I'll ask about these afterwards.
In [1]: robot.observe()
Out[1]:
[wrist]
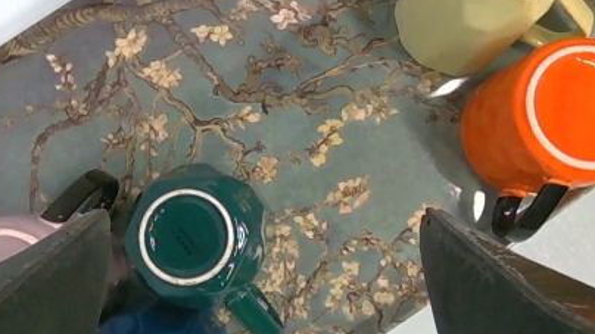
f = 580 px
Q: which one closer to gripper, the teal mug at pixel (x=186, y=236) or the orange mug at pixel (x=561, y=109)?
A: The teal mug.
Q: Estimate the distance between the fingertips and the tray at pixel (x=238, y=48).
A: 0.278 m.
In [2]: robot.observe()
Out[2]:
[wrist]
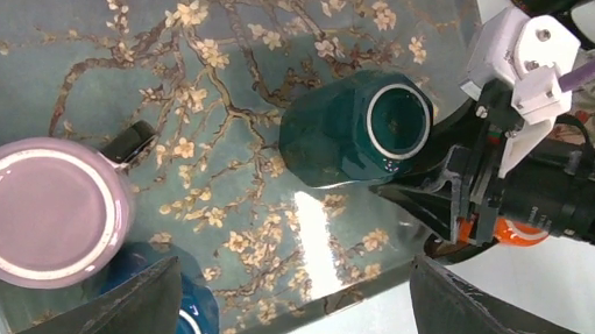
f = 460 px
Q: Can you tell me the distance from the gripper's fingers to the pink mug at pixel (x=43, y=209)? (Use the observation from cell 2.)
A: 0.167 m.
